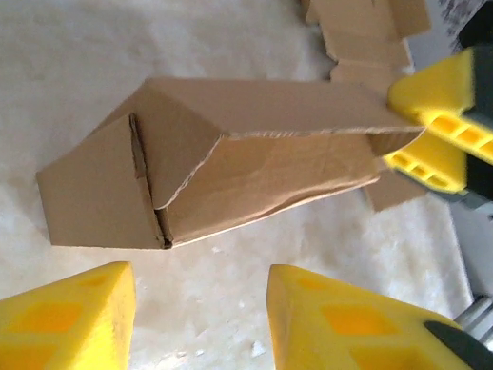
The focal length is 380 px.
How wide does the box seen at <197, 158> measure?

About 0.061 m

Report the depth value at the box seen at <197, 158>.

About 0.116 m

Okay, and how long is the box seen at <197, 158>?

About 0.211 m

